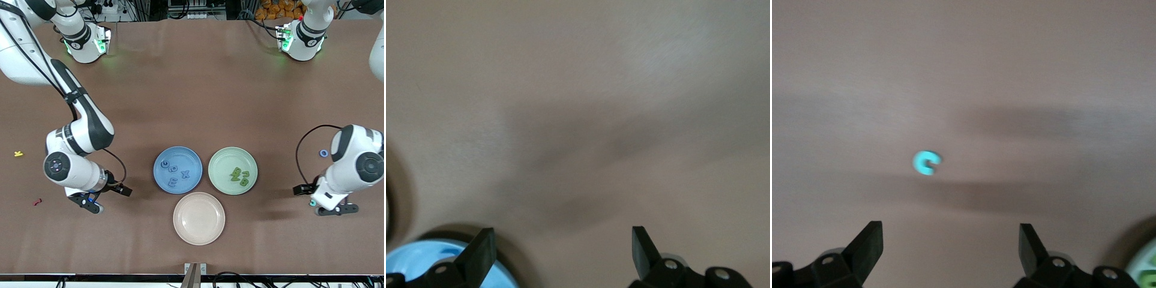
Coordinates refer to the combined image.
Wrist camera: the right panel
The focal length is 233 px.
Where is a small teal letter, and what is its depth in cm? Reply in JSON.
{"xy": [926, 164], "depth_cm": 25.1}
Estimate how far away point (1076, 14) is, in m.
0.230
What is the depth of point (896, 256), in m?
0.266
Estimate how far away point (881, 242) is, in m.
0.152
